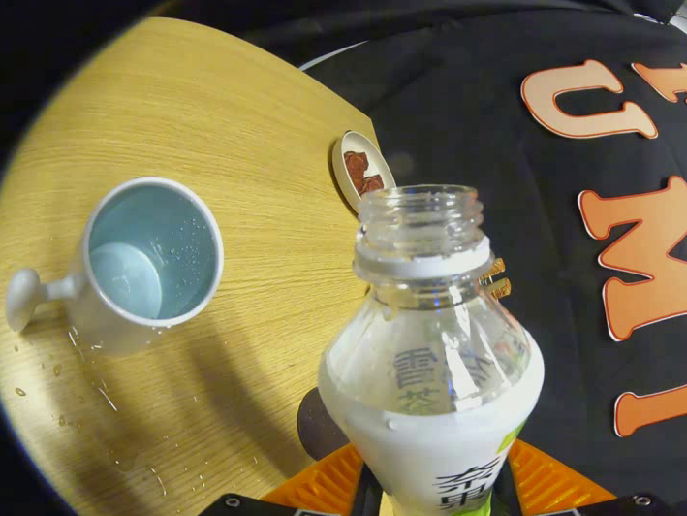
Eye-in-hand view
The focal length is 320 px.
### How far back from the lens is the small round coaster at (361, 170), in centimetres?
Roughly 61.6 centimetres from the viewpoint.

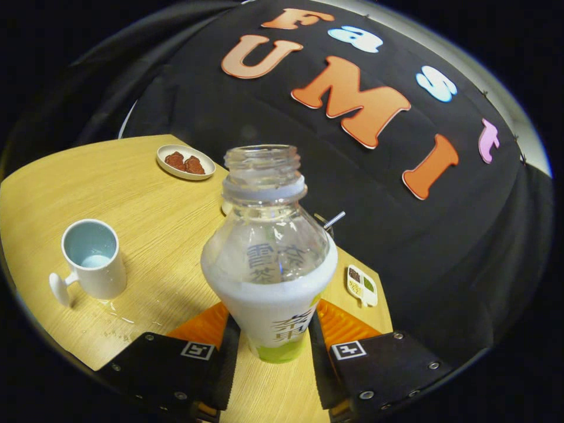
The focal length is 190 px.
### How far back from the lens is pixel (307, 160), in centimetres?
Roughly 64.5 centimetres from the viewpoint.

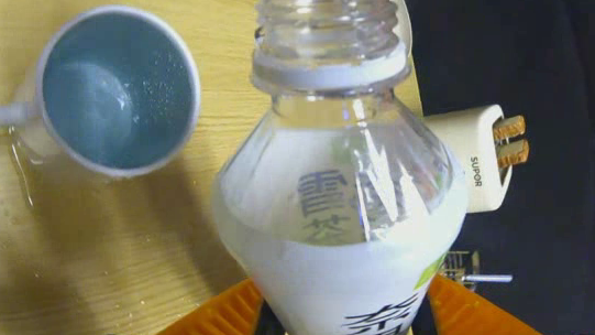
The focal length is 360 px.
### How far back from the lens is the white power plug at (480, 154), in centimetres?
Roughly 34.6 centimetres from the viewpoint.

